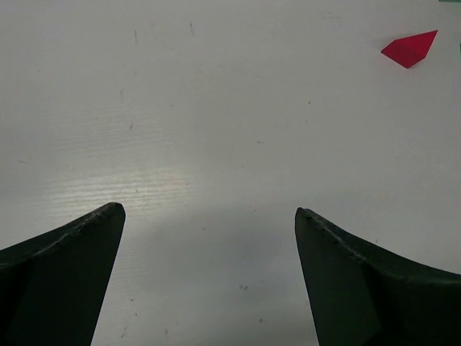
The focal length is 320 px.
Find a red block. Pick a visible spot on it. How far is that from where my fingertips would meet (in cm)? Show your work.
Where the fingertips would meet: at (207, 212), depth ≈ 14.9 cm
Red block: at (407, 51), depth ≈ 37.1 cm
Ahead = object depth − fingertip depth = 37.1 − 14.9 = 22.2 cm
Right of the fingertips ≈ 22.8 cm
Down from the fingertips ≈ -16.6 cm
Distance = √(ahead² + right² + down²) = √(22.2² + 22.8² + (-16.6)²) = 35.9 cm
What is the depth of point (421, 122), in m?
0.39
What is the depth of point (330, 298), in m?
0.10
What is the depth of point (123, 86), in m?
0.34
